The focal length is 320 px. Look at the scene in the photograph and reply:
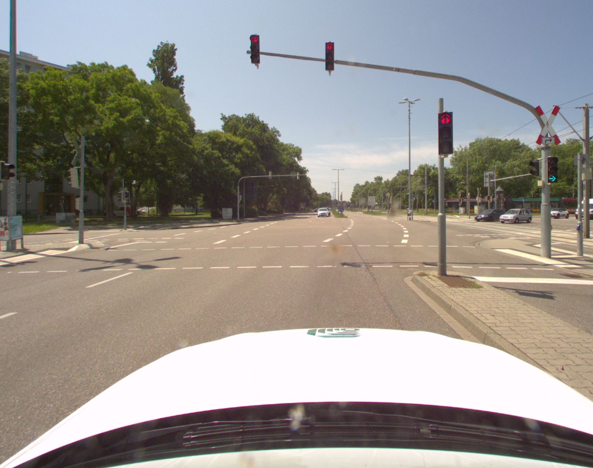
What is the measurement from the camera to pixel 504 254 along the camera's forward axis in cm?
1025

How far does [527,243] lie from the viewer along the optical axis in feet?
43.1

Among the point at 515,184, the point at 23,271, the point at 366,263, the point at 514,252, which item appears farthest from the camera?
the point at 515,184

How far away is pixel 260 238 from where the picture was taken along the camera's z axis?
53.5ft

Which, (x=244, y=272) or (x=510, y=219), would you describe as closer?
(x=244, y=272)

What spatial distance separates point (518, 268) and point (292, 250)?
6.81 metres

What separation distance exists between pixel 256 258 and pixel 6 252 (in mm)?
9766

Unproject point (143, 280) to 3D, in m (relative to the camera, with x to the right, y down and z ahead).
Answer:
(-3.28, 0.96, 7.52)

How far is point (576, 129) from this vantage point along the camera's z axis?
1556cm

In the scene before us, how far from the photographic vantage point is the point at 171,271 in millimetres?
8499

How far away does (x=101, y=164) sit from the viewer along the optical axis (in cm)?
3764

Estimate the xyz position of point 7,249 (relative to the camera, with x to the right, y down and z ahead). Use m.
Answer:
(-10.83, 0.52, 13.49)

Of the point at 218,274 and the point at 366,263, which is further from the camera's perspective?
the point at 366,263

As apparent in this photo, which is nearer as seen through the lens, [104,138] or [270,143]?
[104,138]

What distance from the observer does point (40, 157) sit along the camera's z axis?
42393 millimetres

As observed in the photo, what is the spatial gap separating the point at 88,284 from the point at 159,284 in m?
1.52

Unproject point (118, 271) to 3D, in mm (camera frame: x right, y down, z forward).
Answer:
(-4452, 904, 8779)

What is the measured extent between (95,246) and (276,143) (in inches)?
1741

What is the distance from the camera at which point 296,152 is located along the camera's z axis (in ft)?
253

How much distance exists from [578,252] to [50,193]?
2522 inches

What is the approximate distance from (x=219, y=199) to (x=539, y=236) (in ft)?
121

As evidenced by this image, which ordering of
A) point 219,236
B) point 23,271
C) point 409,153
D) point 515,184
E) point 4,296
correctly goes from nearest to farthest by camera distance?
point 4,296 < point 23,271 < point 219,236 < point 409,153 < point 515,184

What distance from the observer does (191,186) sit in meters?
41.9
